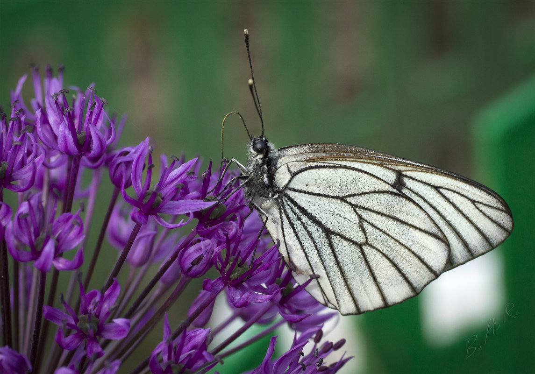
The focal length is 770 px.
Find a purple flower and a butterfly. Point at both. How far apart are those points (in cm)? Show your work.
Purple flower: at (161, 190), depth ~ 9.4 cm
Butterfly: at (368, 218), depth ~ 10.8 cm
Gap across the image ~ 2.7 cm
Depth gap = 10.8 - 9.4 = 1.4 cm
Straight-line distance = sqrt(gap across the image**2 + depth gap**2) = sqrt(2.7**2 + 1.4**2) = 3.0 cm
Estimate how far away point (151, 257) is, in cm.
11.0
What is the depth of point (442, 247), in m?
0.10
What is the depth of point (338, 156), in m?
0.11
